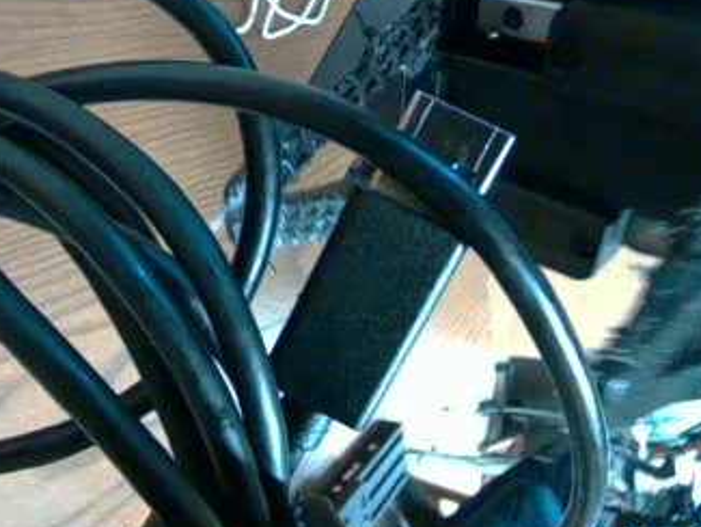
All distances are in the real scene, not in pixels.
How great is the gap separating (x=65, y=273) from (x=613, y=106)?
0.831 feet

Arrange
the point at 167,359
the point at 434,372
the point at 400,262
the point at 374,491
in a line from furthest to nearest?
the point at 434,372 → the point at 374,491 → the point at 400,262 → the point at 167,359

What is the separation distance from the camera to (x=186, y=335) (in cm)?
7.7

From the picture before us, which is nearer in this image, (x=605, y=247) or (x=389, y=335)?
(x=389, y=335)

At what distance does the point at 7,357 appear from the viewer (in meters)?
0.29

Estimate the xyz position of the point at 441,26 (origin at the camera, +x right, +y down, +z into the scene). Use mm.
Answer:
(22, -59, 181)

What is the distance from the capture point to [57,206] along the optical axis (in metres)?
0.08

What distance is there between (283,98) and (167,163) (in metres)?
0.32

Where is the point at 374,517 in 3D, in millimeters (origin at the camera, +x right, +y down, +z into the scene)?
(19, 218, 605)

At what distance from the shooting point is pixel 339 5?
57.2 centimetres

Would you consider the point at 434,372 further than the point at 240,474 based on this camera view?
Yes

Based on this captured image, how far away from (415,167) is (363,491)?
1.733 ft

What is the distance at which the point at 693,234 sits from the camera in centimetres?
11.6

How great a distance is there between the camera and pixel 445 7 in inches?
7.06

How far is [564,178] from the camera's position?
0.584 feet

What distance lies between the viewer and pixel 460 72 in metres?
0.18

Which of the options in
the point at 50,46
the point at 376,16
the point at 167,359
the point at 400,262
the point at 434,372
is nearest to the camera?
the point at 167,359

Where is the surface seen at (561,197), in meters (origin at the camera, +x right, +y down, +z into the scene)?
(0.050, -0.016, 0.180)

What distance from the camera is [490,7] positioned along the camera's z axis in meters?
0.18

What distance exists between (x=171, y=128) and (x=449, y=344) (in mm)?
528

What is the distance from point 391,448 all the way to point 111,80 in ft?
1.92

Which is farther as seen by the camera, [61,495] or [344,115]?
[61,495]
